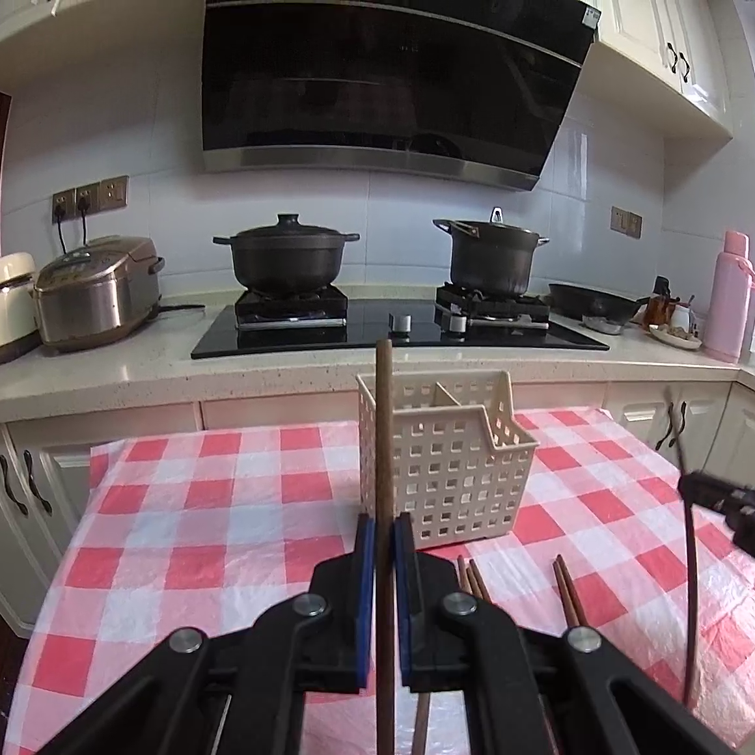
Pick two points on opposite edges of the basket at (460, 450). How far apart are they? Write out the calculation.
True span ≈ 16.2 cm
Opposite edges: (462, 372), (467, 541)
Span in the image = √((467 − 462)² + (541 − 372)²) = 169 px
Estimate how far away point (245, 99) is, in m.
0.634
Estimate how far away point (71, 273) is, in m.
0.547
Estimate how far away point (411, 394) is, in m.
0.370
